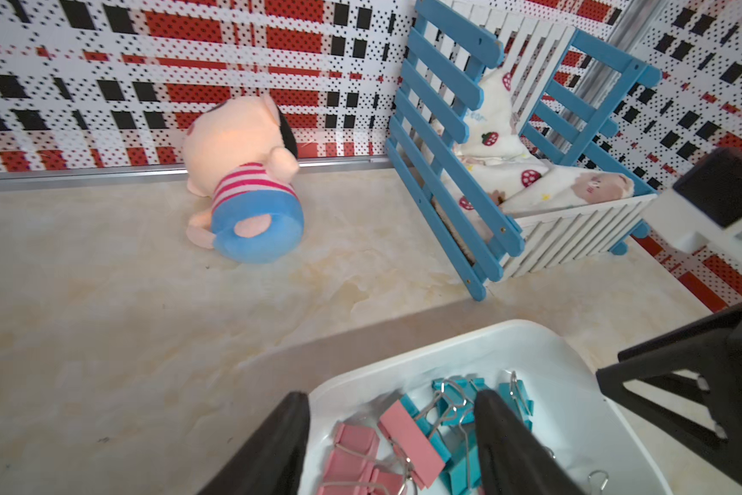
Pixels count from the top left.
After giving the photo a quarter turn to the right, is the gripper below or above the plush doll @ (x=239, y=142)?
below

If a push sent the plush doll sliding toward the pink clip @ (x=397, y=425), which direction would it head from the camera's viewpoint, right or left?
right

